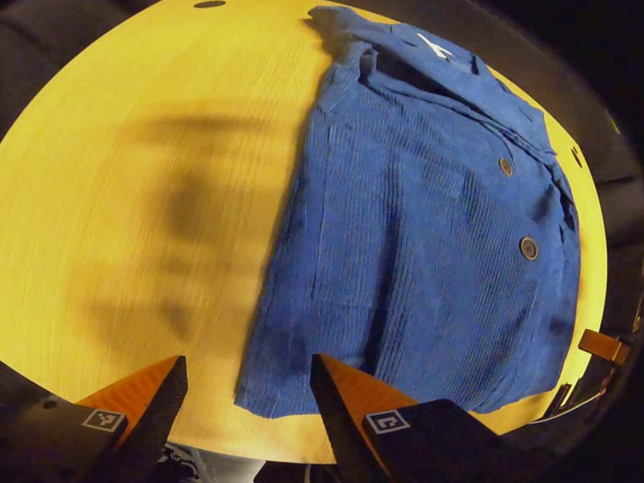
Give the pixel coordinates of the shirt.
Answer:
(418,236)

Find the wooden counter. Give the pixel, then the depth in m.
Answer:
(113, 211), 0.168 m

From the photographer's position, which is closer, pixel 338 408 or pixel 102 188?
pixel 338 408

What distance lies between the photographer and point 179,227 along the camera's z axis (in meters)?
0.174

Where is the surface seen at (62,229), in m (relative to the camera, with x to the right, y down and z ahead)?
(-0.221, -0.020, 0.155)

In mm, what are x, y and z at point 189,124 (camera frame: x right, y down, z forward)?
(-109, -123, 200)

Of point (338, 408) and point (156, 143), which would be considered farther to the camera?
point (156, 143)

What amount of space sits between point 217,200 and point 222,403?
0.170m

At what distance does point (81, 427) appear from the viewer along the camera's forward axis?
3.9 cm

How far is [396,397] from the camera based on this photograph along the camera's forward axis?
9.7cm

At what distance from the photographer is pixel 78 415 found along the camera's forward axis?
0.144ft

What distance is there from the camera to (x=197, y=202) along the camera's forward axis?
0.595 feet

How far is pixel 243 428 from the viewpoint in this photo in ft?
0.482

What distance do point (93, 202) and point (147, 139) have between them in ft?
0.265

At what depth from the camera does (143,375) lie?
0.095 m

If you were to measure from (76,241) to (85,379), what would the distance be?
0.447ft

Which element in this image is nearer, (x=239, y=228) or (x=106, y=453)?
(x=106, y=453)

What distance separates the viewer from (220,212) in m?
0.182

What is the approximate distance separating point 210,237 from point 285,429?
0.172m
